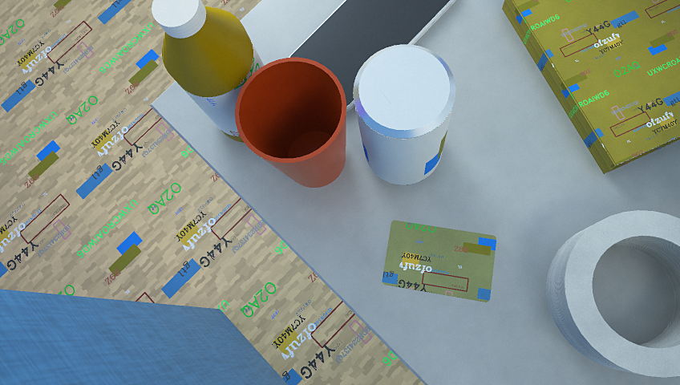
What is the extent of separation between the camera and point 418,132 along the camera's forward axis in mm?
328

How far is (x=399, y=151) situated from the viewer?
35.5cm

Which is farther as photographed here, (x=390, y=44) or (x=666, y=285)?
(x=390, y=44)

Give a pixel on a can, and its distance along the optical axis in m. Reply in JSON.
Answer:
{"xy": [403, 111], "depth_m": 0.330}

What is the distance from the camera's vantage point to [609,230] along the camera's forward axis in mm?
370

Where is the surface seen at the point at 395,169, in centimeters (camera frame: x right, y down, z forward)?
(4.2, -1.7, 39.8)

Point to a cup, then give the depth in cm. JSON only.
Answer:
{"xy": [295, 119], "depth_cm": 43.6}

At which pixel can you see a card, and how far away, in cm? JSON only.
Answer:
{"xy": [439, 261], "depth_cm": 42.4}

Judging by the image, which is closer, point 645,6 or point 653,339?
point 653,339

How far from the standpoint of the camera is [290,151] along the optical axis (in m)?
0.459

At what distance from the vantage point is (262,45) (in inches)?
19.38

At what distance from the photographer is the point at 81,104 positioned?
1.361 metres

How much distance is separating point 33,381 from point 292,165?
0.320 m

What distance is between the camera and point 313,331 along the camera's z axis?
1153mm

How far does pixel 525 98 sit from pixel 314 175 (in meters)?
0.199

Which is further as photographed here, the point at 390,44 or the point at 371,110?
the point at 390,44

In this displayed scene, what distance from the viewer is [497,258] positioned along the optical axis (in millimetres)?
420

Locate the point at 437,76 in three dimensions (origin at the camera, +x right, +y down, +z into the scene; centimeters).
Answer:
(6.2, -7.4, 33.3)

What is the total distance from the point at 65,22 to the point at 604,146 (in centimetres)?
146.4

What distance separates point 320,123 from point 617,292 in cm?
27.2
